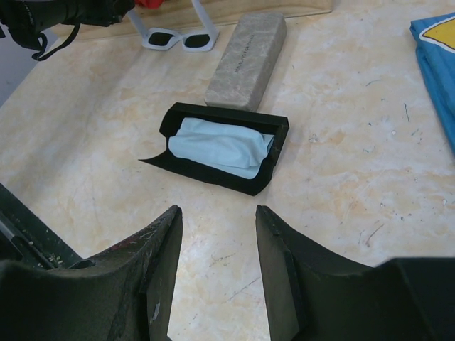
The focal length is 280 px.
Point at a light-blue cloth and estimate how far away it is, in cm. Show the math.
Location: (221, 145)
Opposite edges: (213, 167), (225, 124)
Size in the image = √((225 − 213)² + (167 − 124)²) = 45 px
Real size ≈ 5.9 cm
Depth = focal length × real size / size in the image = 280 × 5.9 / 45 = 36.7 cm
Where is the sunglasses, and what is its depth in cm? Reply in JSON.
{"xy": [178, 38], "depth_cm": 48.6}
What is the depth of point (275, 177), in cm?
32.1
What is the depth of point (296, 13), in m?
0.41
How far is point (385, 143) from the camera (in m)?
0.29
